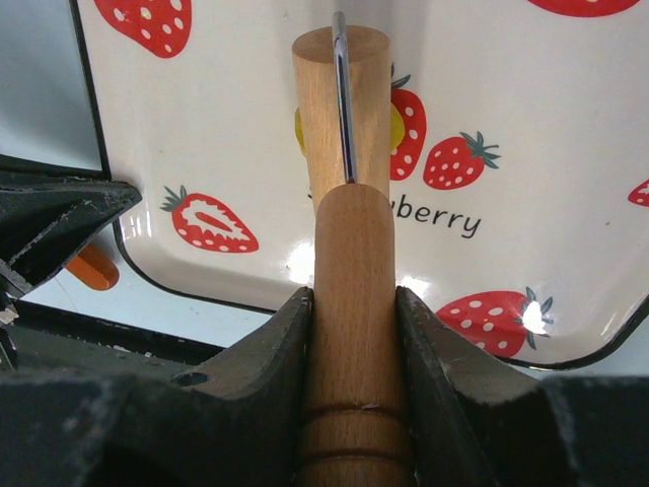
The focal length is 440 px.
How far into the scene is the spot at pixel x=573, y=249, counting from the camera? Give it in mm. 263
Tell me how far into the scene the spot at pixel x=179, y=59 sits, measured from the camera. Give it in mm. 233
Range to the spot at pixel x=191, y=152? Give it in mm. 267
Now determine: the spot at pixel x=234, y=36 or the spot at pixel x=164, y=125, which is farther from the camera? spot at pixel x=164, y=125
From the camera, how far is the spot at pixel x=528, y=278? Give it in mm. 282
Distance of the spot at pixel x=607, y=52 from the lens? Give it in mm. 195
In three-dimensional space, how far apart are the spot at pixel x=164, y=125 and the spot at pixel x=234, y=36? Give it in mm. 70
